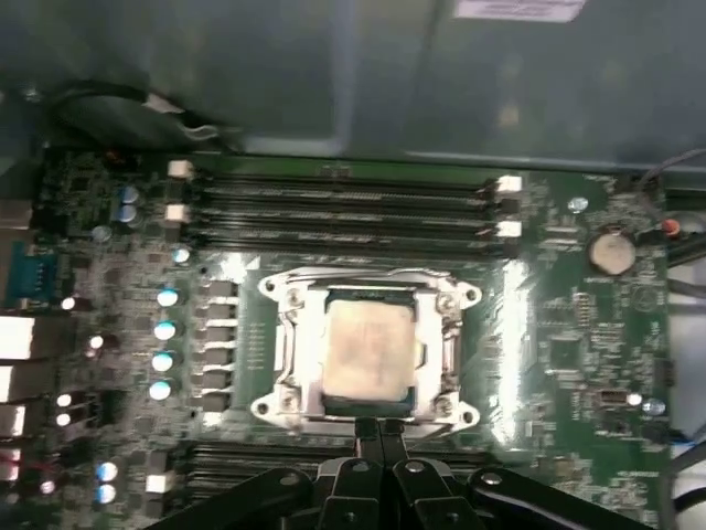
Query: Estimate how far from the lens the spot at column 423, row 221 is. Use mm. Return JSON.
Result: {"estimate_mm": 208}
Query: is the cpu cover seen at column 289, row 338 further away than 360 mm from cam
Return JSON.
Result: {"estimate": false}
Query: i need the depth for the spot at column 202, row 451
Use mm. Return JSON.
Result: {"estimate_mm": 194}
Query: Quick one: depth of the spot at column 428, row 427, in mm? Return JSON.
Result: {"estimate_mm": 198}
